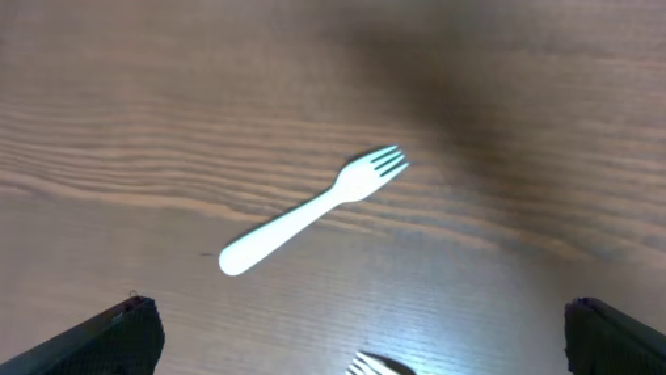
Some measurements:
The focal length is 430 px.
**Question:** How far is the surface at (500,97) from me, looking through this camera? Use m.
**Answer:** 0.302m

**Question:** How far off is the surface at (328,60) from whoever took this picture? Use m.
**Answer:** 0.332m

**Question:** Check which of the surface at (173,268) and the surface at (603,74) is farther from the camera.
**Answer:** the surface at (173,268)

**Question:** Taking depth into account, what's the distance between the surface at (173,268) and the surface at (463,60)? Use m.
**Answer:** 0.275m

**Question:** Which one's nearer, the surface at (463,60) or the surface at (26,325)?
**Answer:** the surface at (463,60)

**Question:** For this image, is the surface at (231,223) less than 0.15m away from the camera?
**Answer:** no

